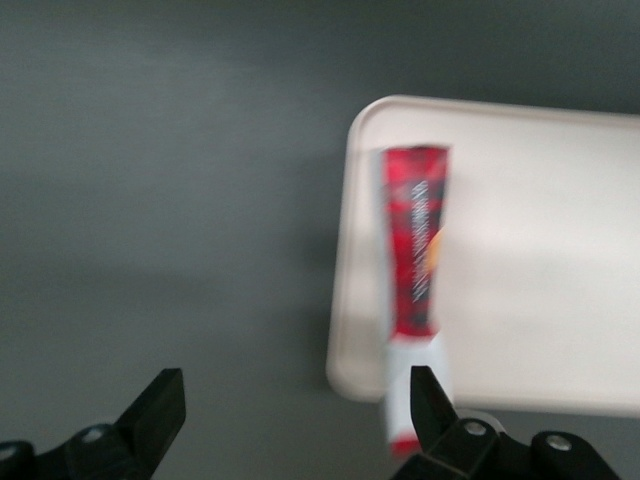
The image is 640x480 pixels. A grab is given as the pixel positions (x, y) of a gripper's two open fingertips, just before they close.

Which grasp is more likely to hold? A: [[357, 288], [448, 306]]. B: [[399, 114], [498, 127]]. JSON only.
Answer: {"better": "A", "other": "misses"}

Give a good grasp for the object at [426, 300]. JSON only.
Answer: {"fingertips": [[365, 300], [438, 298]]}

